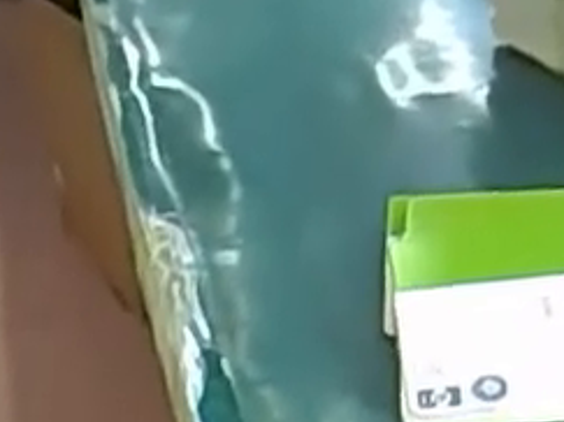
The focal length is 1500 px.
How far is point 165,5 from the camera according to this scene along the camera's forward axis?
1.038 metres

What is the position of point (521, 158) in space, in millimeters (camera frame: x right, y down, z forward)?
(141, -31, 877)

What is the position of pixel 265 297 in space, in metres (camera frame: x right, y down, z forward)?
(-0.007, 0.041, 0.702)

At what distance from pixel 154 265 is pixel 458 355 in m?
0.203

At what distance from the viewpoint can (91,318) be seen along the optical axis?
2.050 m

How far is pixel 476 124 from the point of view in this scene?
0.878 meters

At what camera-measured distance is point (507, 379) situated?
596 millimetres

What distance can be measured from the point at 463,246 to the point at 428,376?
113 mm

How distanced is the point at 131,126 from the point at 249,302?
0.197 metres

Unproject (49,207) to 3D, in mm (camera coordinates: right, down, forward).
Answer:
(-324, -4, 2127)

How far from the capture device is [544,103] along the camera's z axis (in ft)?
2.960

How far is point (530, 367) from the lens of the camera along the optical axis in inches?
23.61

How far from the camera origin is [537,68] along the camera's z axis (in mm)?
928

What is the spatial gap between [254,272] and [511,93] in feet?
0.945

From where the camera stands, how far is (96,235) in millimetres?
2065

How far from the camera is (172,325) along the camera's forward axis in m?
0.670
